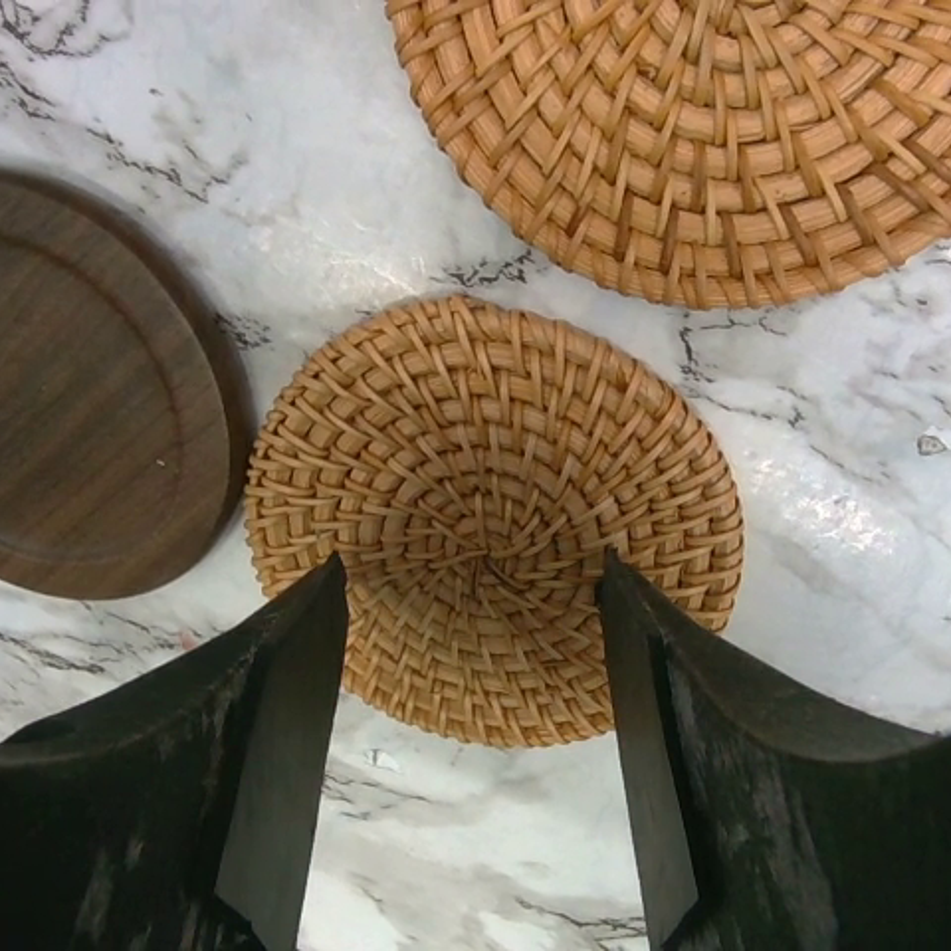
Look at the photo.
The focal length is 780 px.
Q1. how much distance between gripper fingers and the tan coaster at pixel (700, 153)
Give it in millimeters.
A1. ~84 mm

Q2. For alignment with the dark wooden coaster at pixel (60, 424), what lateral step should the arm take, in millimeters?
A2. Left: 83 mm

Q3. Find the distance between the dark wooden coaster at pixel (60, 424) and the camera. Give it in millimeters.
A3. ~155 mm

